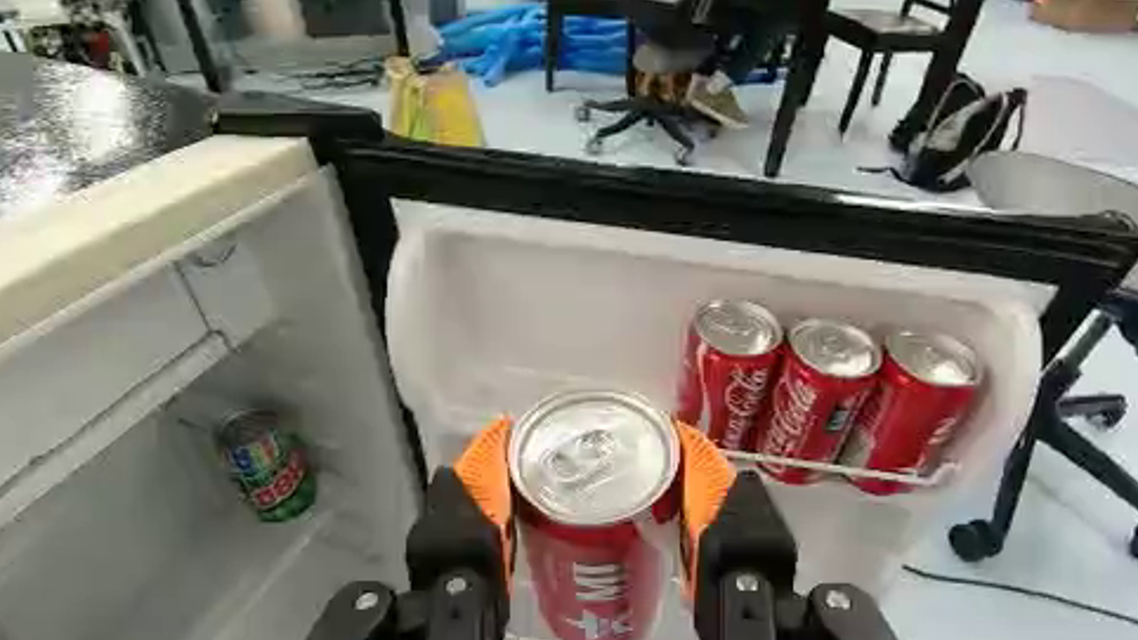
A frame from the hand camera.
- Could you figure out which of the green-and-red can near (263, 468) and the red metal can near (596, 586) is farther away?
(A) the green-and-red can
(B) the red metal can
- (A)
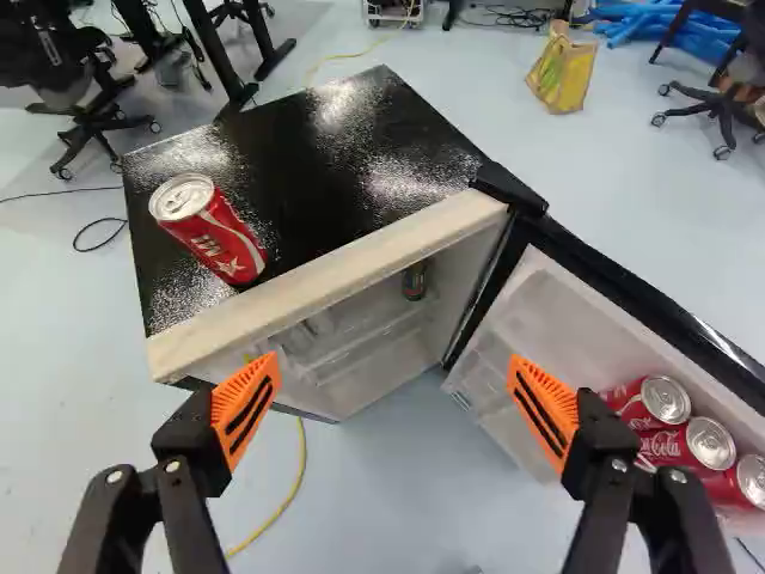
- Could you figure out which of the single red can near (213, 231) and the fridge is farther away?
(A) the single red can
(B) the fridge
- (B)
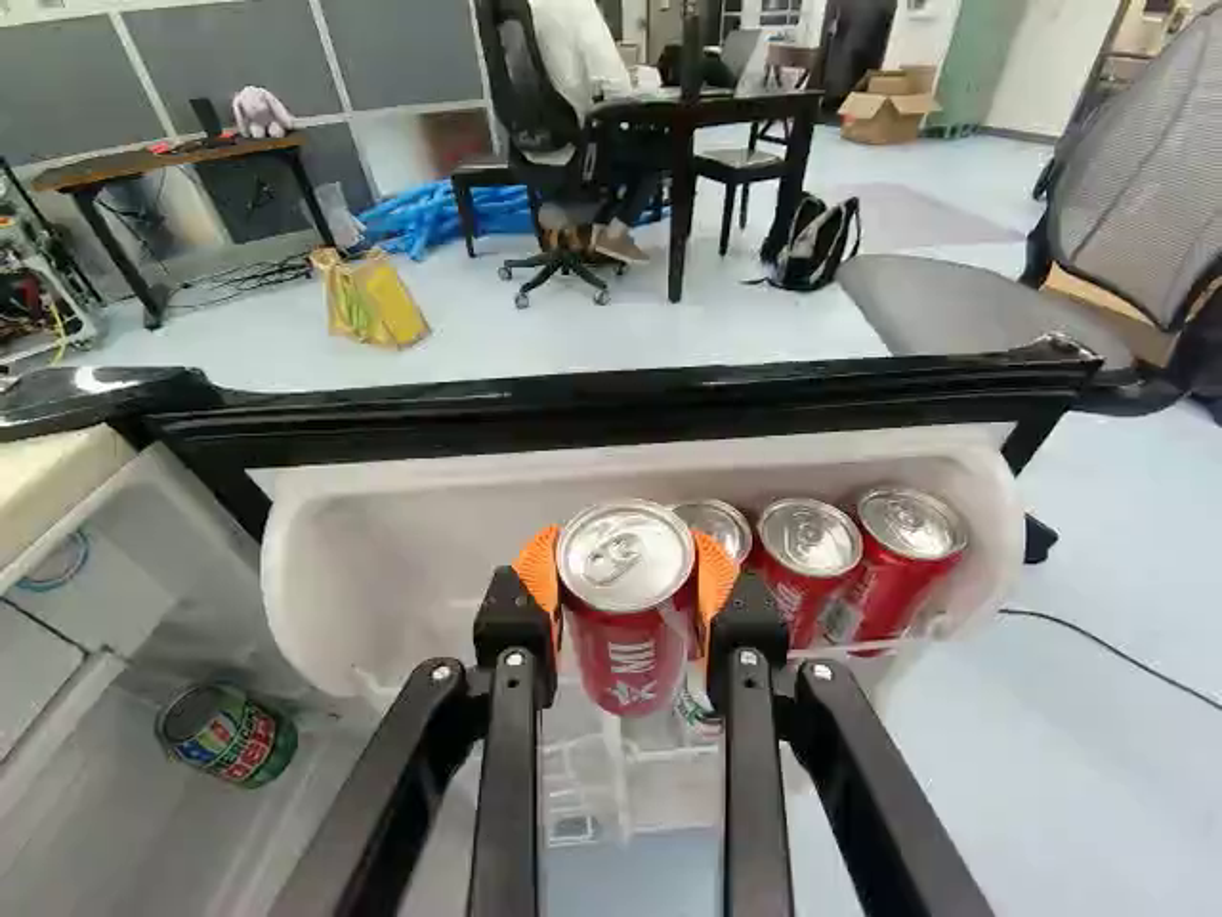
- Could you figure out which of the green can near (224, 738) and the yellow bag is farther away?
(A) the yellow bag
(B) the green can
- (A)
